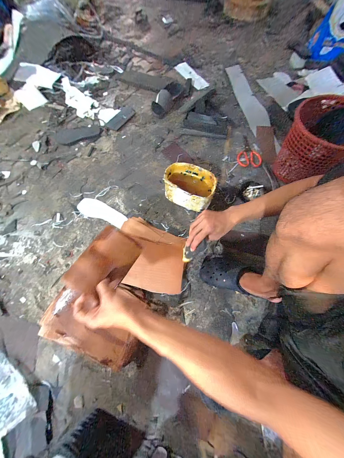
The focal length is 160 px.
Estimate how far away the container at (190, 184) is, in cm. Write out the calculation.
Edge pixels: (163, 175), (213, 196)
Real size ≈ 22.0 cm
Apparent size = √((213 − 163)² + (196 − 175)²) = 54 px
Depth = focal length × real size / apparent size = 160 × 22.0 / 54 = 65.2 cm
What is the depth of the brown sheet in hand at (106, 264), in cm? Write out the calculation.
Edge pixels: (128, 236), (78, 293)
Real size ≈ 18.2 cm
Apparent size = √((128 − 78)² + (293 − 236)²) = 76 px
Depth = focal length × real size / apparent size = 160 × 18.2 / 76 = 38.3 cm
